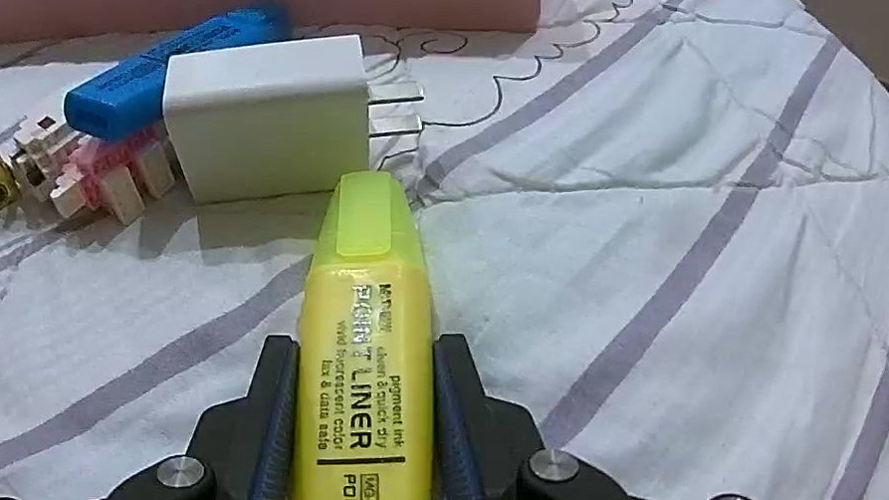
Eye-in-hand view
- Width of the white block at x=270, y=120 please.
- 4.7 centimetres
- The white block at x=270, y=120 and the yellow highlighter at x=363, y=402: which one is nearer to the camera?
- The yellow highlighter
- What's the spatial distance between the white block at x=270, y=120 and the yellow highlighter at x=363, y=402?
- 7.1 centimetres
